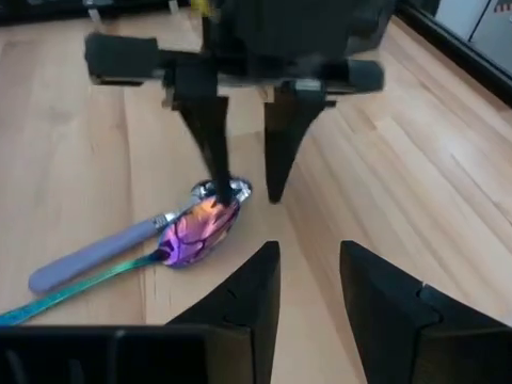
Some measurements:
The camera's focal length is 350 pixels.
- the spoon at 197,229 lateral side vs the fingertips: left
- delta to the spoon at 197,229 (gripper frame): left by 2.6 inches / down by 1.9 inches / forward by 4.4 inches
